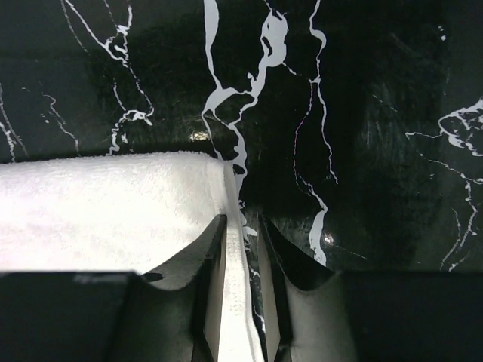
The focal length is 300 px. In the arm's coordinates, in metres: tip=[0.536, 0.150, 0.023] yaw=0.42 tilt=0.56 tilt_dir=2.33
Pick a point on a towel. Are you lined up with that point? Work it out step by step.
Towel: at (118, 213)
Spot straight below the gripper: (244, 215)
Gap right in the image ≈ -0.071 m
Gap up in the image ≈ -0.002 m
Image right, in the arm's axes = (cos(yaw), sin(yaw)) = (cos(0.42), sin(0.42)) = (0.913, 0.408)
Image up, in the arm's axes = (-sin(yaw), cos(yaw)) = (-0.408, 0.913)
Move = gap right * image right + gap up * image up = -0.071 * (0.913, 0.408) + (-0.002) * (-0.408, 0.913) = (-0.064, -0.031) m
Goal = tip + move = (0.536, 0.150) + (-0.064, -0.031) = (0.472, 0.119) m
Distance to move = sqrt((-0.064)^2 + (-0.031)^2) = 0.071 m
Lined up (within 0.02 m)? 0.071 >= 0.02, so no
